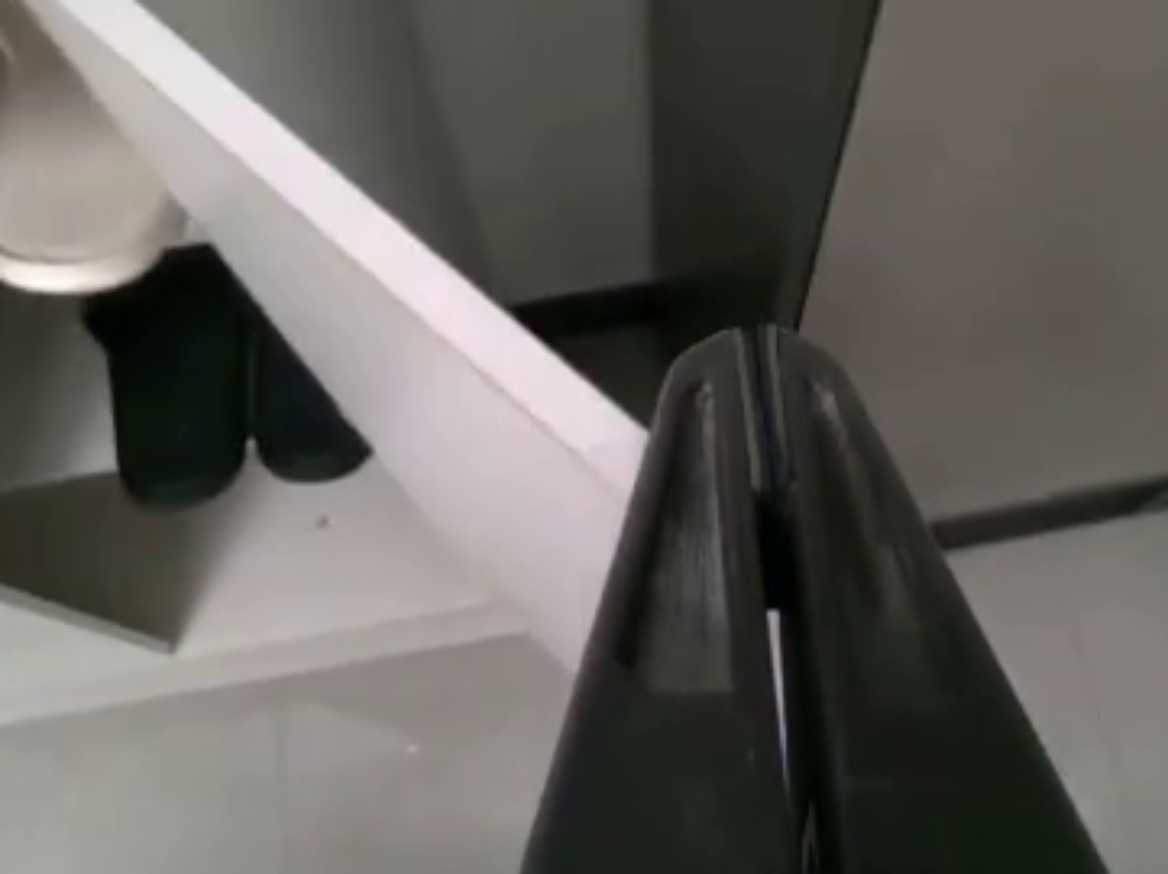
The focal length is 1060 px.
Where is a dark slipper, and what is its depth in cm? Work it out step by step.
Pixel: (163, 325)
Endpoints: (111, 394), (247, 363)
Apparent size = √((247 − 111)² + (394 − 363)²) = 139 px
Actual size ≈ 8.2 cm
Depth = focal length × actual size / apparent size = 1060 × 8.2 / 139 = 62.5 cm
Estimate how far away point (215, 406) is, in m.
0.61
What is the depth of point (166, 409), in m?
0.61
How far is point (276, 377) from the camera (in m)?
0.62
